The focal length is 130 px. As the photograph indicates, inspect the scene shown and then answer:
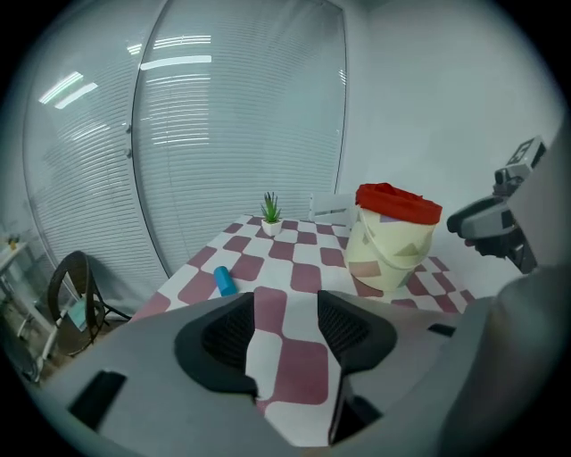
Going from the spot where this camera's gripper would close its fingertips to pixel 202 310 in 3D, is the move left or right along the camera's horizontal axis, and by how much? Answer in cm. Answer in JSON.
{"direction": "left", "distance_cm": 5.2}

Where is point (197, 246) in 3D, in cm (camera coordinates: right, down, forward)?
(-48.2, 10.2, 66.2)

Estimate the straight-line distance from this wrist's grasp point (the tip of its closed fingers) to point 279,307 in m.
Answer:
0.135

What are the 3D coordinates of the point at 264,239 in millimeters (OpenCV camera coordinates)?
(-66, 36, 421)

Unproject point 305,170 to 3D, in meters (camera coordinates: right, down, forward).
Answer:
(0.114, -0.330, 0.722)

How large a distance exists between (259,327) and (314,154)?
799mm

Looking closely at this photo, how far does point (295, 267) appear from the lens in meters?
0.314

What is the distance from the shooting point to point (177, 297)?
0.200 metres

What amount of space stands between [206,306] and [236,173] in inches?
25.25

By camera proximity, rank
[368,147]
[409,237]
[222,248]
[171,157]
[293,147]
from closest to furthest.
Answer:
[409,237] → [222,248] → [171,157] → [293,147] → [368,147]

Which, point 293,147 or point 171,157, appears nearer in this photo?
point 171,157

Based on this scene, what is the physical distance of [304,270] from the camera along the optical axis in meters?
0.305

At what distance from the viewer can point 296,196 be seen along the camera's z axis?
772 mm

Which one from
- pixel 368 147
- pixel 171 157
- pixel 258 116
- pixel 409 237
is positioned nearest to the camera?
pixel 409 237

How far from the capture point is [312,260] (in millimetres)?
340

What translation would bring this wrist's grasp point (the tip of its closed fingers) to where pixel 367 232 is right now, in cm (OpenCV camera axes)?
(15.3, -4.5, 13.2)

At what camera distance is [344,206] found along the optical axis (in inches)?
34.80

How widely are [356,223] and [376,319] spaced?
0.275 m

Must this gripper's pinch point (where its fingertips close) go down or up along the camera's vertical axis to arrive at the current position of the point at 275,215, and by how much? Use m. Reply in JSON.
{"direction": "up", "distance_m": 0.096}

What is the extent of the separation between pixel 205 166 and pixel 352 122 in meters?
0.884

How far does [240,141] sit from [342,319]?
69.5 cm

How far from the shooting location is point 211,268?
287mm

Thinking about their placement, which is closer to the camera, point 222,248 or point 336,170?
point 222,248

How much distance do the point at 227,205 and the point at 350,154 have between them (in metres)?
0.805

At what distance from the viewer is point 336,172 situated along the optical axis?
2.620 feet

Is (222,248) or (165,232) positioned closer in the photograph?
(222,248)

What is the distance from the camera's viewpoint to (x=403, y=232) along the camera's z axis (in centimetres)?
19.0
